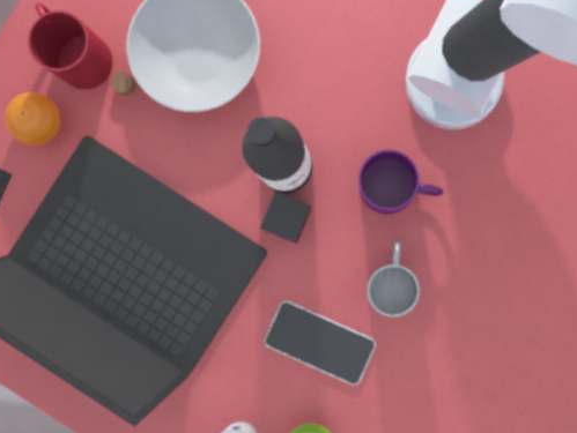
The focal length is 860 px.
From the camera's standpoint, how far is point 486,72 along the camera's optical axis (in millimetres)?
976

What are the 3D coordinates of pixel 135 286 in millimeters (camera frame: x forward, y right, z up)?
(1245, -220, -102)

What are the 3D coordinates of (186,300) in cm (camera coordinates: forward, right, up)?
(123.8, -14.6, -12.2)

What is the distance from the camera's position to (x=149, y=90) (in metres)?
1.230

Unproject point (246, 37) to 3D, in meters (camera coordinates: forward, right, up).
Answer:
(1.247, -0.059, 0.256)

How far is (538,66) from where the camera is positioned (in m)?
1.230

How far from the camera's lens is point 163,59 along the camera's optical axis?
1273 millimetres

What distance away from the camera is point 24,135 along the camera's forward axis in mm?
1231

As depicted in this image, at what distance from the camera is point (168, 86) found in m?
1.260

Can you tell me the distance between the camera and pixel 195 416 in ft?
4.055

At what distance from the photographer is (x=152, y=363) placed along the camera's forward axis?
47.18 inches

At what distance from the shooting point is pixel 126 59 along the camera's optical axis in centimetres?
128.6

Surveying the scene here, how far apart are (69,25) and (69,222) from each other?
0.277 meters

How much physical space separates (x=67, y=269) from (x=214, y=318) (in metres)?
0.225
